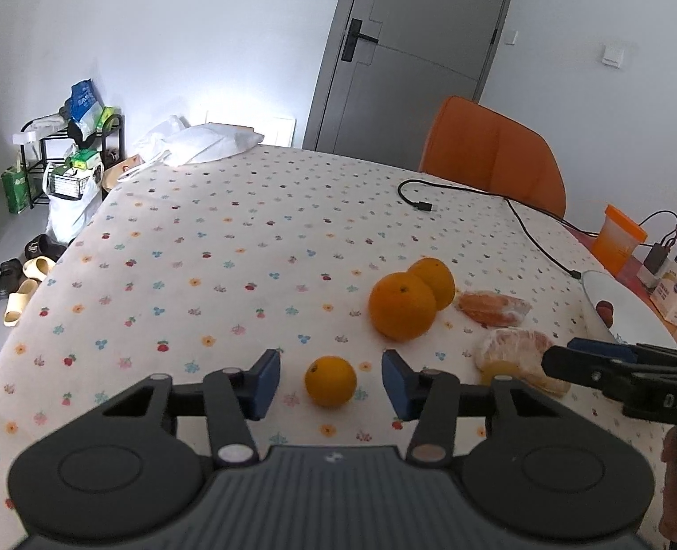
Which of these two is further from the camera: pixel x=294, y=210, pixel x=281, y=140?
pixel x=281, y=140

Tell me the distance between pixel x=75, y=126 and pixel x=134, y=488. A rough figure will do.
around 182 cm

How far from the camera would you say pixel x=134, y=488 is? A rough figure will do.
around 4 cm

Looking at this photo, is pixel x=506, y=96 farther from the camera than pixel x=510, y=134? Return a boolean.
true

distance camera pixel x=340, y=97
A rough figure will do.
around 149 cm

